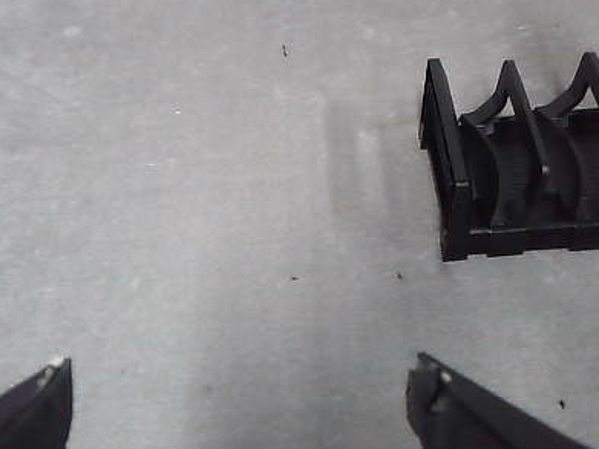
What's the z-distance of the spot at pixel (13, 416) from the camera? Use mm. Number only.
100
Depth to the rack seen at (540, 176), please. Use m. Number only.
0.445
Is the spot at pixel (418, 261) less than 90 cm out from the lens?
yes
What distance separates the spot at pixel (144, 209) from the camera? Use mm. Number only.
536
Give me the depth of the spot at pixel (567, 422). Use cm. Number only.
41.4
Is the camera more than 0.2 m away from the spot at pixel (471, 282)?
yes
